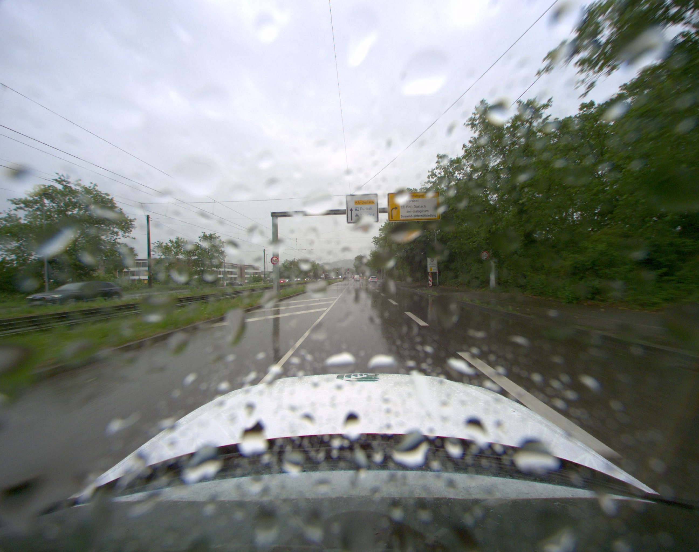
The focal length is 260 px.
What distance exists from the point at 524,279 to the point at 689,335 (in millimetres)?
9558

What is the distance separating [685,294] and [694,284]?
1.98 meters

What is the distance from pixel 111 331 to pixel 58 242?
33.3 m

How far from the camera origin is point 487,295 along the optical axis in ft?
53.3

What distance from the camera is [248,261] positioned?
60.5 feet

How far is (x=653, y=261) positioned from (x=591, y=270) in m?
2.05

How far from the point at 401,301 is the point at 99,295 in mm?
18673

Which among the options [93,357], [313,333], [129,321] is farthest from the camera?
[129,321]

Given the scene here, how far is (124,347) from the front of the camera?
17.8ft

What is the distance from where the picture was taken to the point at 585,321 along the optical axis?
732cm

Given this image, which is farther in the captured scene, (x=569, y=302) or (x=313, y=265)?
(x=313, y=265)

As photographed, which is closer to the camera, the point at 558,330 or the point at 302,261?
the point at 558,330

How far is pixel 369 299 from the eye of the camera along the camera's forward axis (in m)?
18.8

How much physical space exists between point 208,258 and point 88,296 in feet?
119

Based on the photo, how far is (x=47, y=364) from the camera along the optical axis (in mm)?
4235

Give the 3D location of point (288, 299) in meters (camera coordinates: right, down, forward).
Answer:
(-4.49, 1.69, 17.93)

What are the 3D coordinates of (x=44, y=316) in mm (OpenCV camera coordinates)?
(-13137, 1738, 11105)

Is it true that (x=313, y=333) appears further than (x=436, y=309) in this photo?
No

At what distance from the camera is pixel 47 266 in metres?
27.7

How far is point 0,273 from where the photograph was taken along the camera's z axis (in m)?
30.4

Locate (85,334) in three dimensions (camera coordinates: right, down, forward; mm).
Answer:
(-6452, 1431, 6279)

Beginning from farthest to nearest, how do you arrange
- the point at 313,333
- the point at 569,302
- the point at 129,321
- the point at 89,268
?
1. the point at 89,268
2. the point at 569,302
3. the point at 129,321
4. the point at 313,333

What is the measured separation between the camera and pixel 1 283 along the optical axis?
30.7 metres
